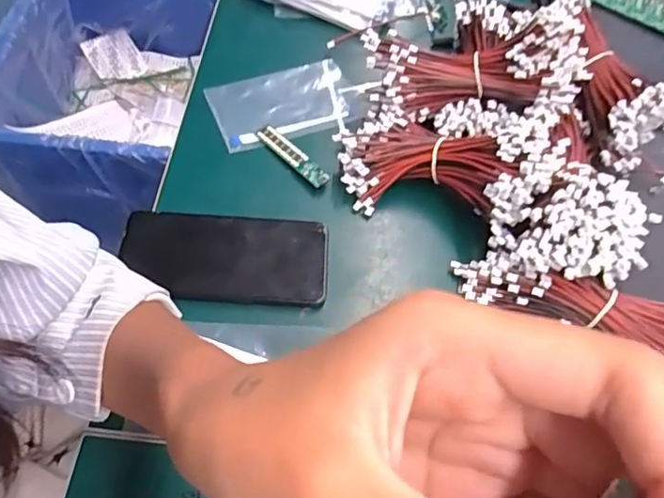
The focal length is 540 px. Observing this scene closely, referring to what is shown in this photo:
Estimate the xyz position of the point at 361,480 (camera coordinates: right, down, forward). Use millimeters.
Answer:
(6, 44, 104)

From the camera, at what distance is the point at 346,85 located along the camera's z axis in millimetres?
518

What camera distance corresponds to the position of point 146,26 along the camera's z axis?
3.009 feet

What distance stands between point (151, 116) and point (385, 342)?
0.820 meters

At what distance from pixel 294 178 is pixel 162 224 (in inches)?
4.55

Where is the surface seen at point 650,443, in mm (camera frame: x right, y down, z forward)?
(51, 32, 88)

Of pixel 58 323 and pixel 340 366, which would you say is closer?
pixel 340 366

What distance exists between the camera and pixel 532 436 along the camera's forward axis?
0.117 m

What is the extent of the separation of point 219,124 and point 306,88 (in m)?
0.090

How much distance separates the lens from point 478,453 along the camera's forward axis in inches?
4.80

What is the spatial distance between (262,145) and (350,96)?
105mm

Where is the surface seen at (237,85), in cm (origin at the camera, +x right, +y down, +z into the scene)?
(-8.8, -15.0, 49.9)

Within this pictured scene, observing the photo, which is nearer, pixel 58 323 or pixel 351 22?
pixel 58 323

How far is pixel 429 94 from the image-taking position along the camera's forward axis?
455 mm

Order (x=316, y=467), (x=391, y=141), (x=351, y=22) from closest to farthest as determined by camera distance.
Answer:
(x=316, y=467) → (x=391, y=141) → (x=351, y=22)

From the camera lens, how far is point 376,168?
1.446 feet

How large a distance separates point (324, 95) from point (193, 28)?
1.649 feet

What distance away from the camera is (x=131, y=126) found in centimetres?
83.7

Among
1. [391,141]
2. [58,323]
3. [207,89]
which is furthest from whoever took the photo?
[207,89]

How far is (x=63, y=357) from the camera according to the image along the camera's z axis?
26.4cm

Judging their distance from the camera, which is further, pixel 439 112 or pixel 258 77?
pixel 258 77

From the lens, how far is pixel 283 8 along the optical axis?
55.9 cm

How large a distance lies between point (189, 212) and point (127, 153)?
26.8 centimetres
